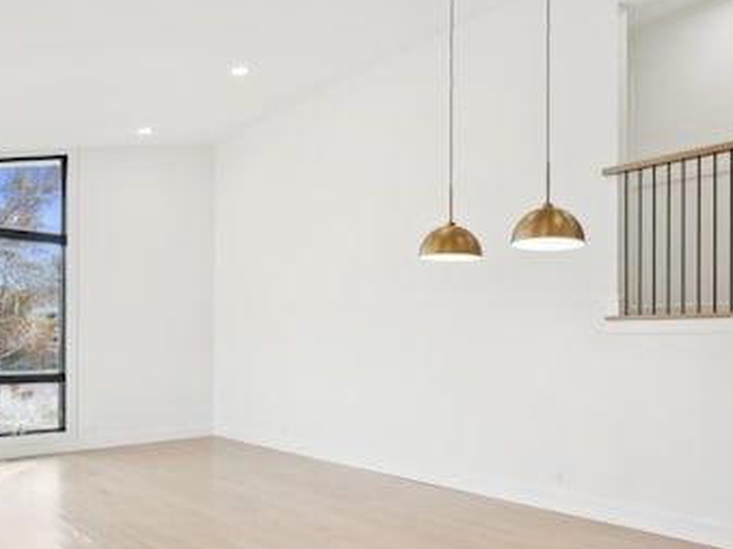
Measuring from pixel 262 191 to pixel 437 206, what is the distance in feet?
9.71

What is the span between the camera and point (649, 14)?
5261 mm

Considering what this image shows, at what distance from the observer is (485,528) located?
176 inches

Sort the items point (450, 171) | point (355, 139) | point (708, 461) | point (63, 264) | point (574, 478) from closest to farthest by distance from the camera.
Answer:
1. point (708, 461)
2. point (574, 478)
3. point (450, 171)
4. point (355, 139)
5. point (63, 264)

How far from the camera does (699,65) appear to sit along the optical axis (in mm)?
5329

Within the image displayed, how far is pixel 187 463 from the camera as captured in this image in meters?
7.16

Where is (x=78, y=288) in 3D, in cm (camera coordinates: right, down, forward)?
(-319, 19, 835)

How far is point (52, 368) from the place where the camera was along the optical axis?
8240 mm

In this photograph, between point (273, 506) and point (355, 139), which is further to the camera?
point (355, 139)

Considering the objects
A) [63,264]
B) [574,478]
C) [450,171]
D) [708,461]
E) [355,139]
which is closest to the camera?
[708,461]

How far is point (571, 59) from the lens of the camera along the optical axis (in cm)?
511

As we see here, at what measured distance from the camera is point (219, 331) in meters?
9.19

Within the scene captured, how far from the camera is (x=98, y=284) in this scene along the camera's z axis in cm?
848

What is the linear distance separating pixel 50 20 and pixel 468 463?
14.2ft

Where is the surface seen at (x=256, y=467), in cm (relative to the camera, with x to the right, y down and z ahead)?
(-105, 187, 680)

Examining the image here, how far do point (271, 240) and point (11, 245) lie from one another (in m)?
2.75

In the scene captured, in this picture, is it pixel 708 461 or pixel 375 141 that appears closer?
pixel 708 461

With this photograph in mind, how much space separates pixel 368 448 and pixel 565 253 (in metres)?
2.83

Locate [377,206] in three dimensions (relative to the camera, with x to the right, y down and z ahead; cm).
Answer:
(12, -62, 679)

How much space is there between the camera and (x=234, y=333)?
349 inches

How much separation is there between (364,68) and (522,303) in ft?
9.67

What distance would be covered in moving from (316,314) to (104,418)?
9.53 feet

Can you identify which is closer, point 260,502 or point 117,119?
point 260,502
